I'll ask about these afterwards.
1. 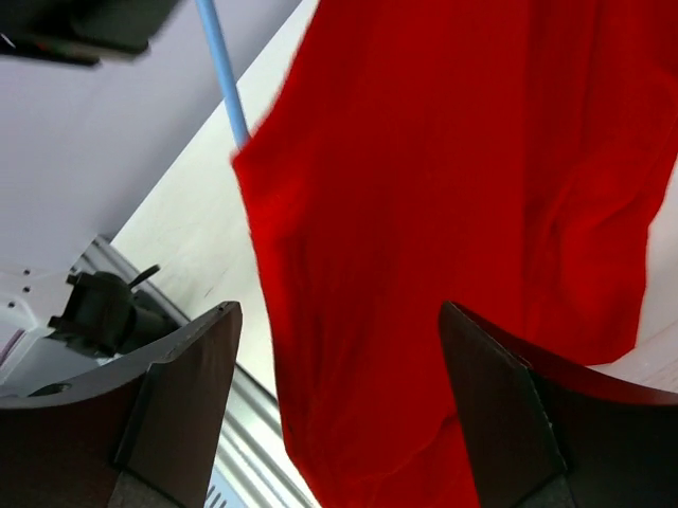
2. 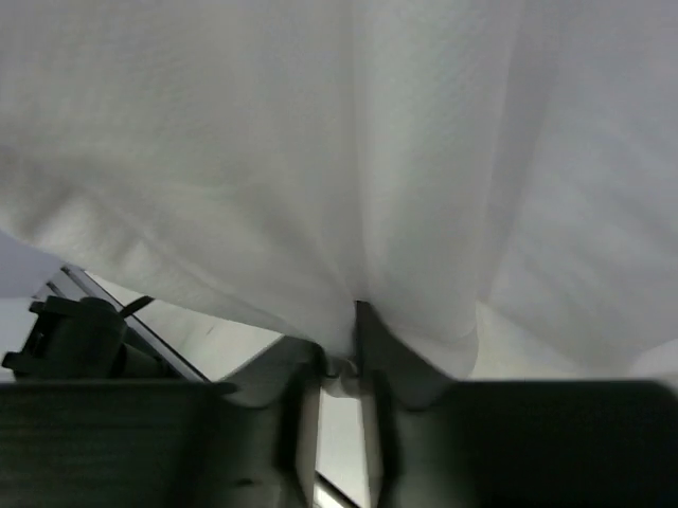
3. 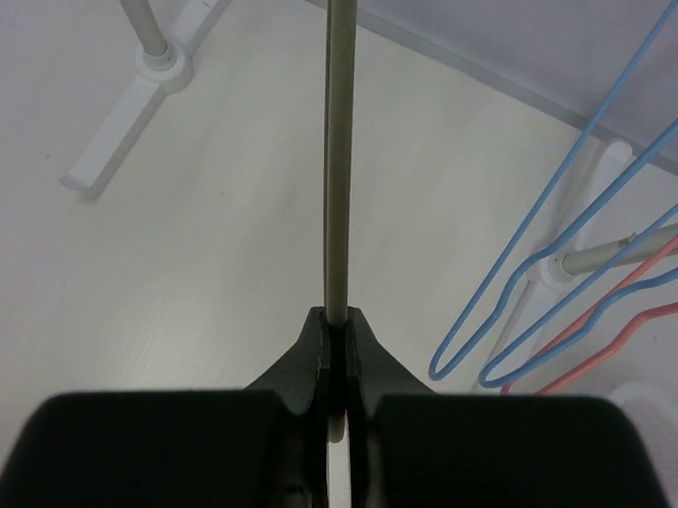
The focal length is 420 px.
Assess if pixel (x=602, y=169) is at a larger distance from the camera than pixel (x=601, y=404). Yes
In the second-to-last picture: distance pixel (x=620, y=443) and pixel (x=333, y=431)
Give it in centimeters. I get 37.0 centimetres.
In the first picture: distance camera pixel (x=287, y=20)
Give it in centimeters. Looks like 79.4 centimetres.
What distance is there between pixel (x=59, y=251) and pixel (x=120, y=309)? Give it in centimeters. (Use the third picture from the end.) Somewhere around 35.0 centimetres.
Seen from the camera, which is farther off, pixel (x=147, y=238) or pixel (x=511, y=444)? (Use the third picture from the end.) Probably pixel (x=147, y=238).
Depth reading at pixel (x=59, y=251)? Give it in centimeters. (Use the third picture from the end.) Depth: 71.3 centimetres.
